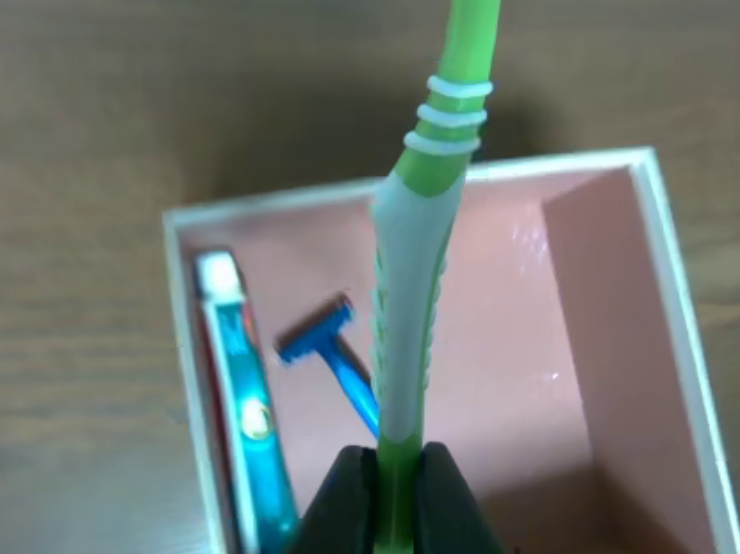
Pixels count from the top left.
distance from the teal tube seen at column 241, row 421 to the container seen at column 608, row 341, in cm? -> They're about 17.6 cm apart.
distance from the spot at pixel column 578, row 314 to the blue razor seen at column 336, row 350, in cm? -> They're about 12.8 cm apart.
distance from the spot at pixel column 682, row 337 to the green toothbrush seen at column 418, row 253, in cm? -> They're about 19.9 cm apart.
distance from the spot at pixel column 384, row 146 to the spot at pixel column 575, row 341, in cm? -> They're about 14.6 cm apart.
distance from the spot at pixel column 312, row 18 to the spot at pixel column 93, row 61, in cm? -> They're about 11.3 cm apart.
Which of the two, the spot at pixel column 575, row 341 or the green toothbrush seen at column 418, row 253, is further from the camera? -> That's the spot at pixel column 575, row 341.
